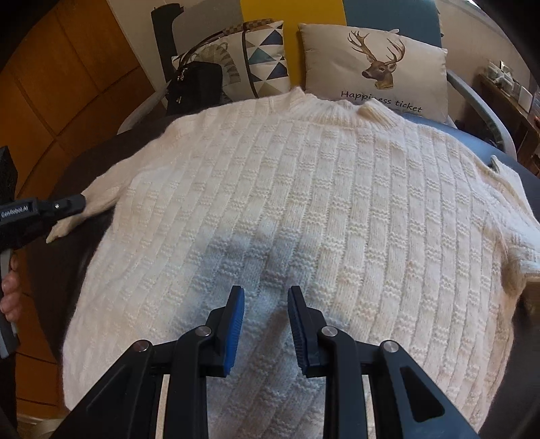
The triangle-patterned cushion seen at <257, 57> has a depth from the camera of 0.493 metres.
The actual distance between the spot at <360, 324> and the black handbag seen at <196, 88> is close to 0.754 metres.
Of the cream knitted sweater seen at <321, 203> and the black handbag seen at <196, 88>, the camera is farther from the black handbag.
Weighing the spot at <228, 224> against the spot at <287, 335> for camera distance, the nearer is the spot at <287, 335>.
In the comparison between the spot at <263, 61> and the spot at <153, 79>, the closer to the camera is the spot at <263, 61>.
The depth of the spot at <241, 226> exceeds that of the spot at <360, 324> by 0.053 metres.
